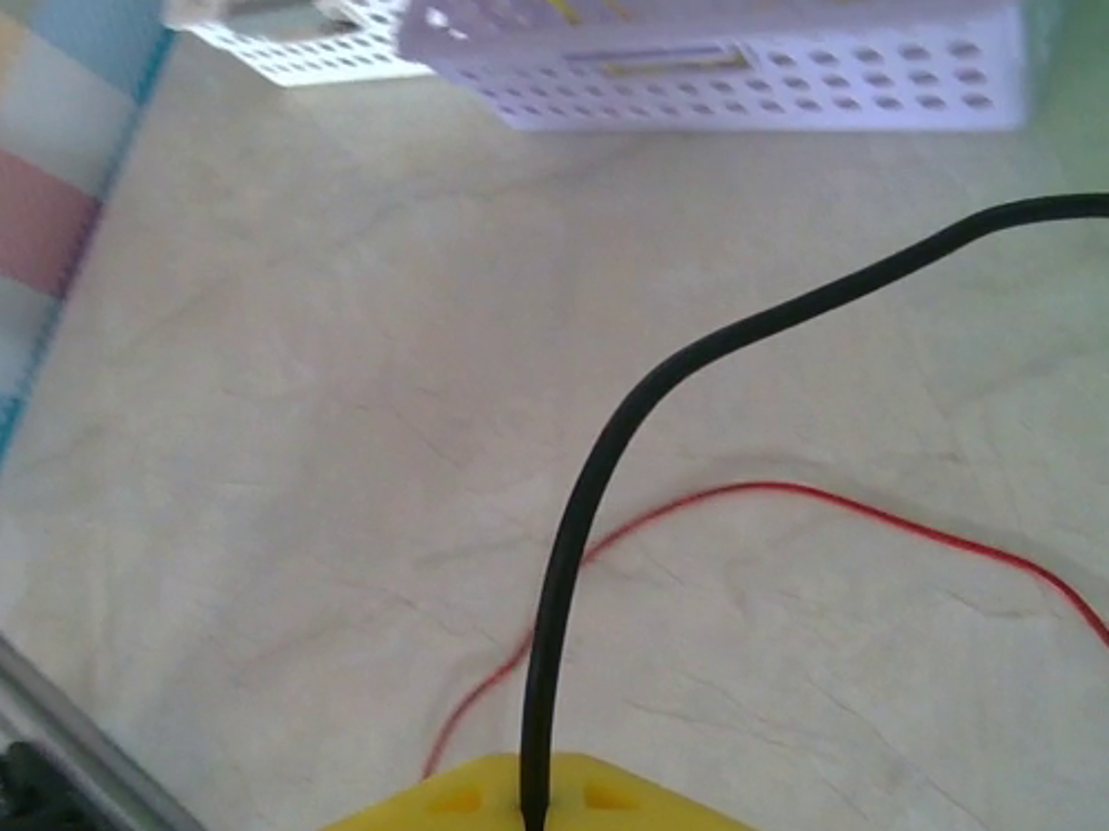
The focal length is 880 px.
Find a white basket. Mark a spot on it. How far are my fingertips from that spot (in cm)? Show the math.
Where the fingertips would meet: at (533, 803), depth: about 9.3 cm
White basket: at (943, 41), depth: about 26.5 cm
Ahead = object depth - fingertip depth = 26.5 - 9.3 = 17.2 cm
Right of the fingertips: about 12.8 cm
Down from the fingertips: about -16.7 cm
Straight-line distance = sqrt(ahead^2 + right^2 + down^2) = sqrt(17.2^2 + 12.8^2 + (-16.7)^2) = 27.2 cm
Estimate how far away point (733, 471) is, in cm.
33.4
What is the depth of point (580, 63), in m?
0.342
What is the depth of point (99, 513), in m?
0.566
